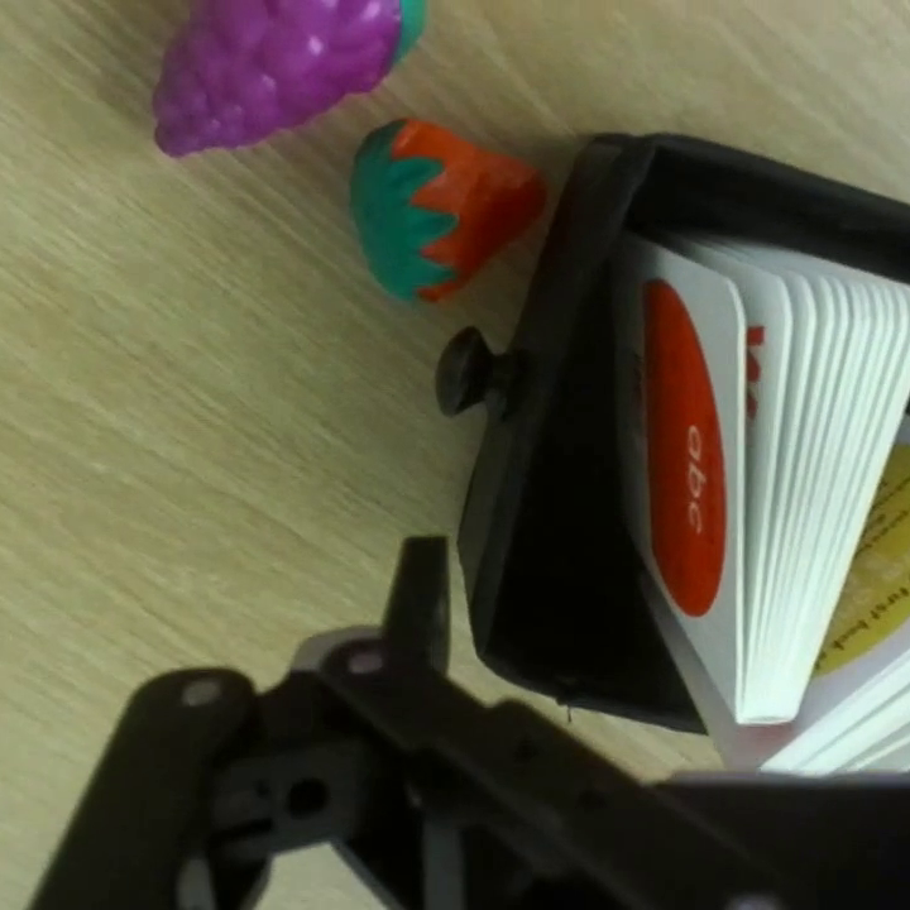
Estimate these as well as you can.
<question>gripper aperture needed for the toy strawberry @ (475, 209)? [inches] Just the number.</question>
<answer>1.6</answer>
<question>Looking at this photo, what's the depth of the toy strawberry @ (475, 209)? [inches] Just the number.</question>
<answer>8.9</answer>
